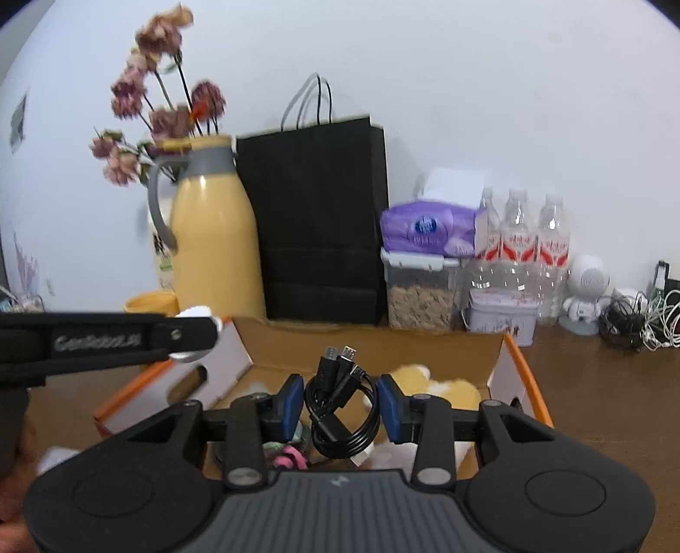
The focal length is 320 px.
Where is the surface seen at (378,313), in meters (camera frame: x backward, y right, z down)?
(-0.508, 0.062, 0.059)

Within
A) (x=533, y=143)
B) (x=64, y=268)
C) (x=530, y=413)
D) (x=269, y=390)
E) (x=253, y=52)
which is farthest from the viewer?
(x=64, y=268)

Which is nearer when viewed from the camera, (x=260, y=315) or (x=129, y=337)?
(x=129, y=337)

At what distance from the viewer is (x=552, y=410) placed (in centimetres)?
27.3

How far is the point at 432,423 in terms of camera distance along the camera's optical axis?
76mm

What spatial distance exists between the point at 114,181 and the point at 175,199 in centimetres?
20.0

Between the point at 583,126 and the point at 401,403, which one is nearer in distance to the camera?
the point at 401,403

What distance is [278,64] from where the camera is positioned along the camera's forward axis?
0.558 metres

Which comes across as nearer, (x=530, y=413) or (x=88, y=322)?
(x=88, y=322)

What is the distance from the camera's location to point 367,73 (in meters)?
0.514

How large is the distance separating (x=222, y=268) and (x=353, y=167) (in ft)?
0.776

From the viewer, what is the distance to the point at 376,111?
1.746ft

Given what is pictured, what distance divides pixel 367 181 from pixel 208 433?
0.422m

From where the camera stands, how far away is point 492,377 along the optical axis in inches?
12.56

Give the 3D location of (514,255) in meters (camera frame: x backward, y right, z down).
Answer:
(-0.471, 0.282, -0.040)

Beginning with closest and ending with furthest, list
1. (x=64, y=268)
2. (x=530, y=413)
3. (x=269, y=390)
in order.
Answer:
(x=530, y=413), (x=269, y=390), (x=64, y=268)

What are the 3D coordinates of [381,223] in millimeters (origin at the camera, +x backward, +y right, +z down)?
(-460, 60, -77)

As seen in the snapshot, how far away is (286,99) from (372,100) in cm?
17.5

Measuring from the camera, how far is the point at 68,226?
0.951 m

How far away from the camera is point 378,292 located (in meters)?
0.496

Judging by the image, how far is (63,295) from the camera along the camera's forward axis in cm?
109.3

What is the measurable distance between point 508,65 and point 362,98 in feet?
0.924

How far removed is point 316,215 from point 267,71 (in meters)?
0.363
